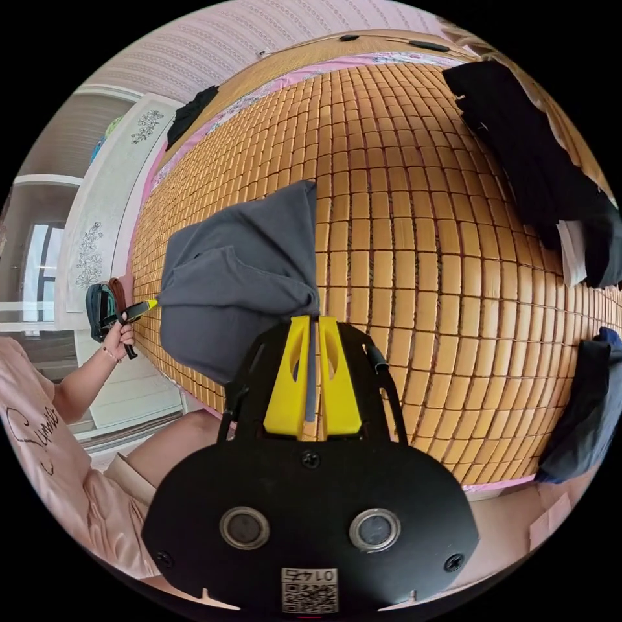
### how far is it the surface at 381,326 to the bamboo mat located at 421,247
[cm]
9.8 centimeters.

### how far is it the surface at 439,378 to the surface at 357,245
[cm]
17.4 centimeters.

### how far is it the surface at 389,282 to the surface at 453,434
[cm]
19.8 centimeters.

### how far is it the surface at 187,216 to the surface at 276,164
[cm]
30.9 centimeters.

